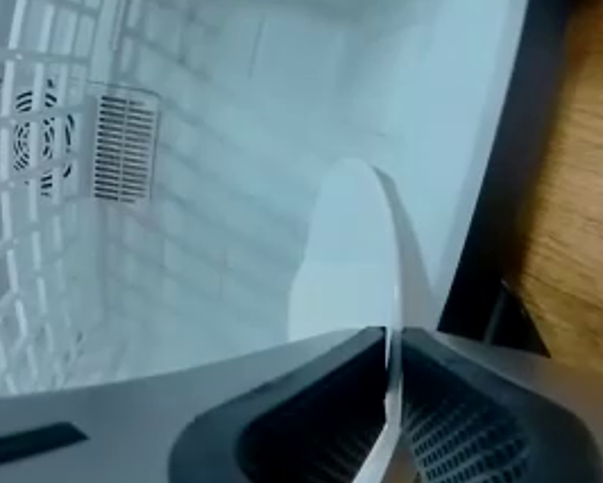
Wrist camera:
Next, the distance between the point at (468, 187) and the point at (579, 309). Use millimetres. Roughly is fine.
68 millimeters

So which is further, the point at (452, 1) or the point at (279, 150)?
The point at (279, 150)

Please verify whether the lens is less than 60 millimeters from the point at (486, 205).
No

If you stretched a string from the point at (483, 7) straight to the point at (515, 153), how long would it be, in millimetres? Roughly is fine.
54 millimeters

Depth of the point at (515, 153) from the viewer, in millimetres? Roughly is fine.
100 millimeters

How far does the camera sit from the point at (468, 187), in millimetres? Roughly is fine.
106 millimeters

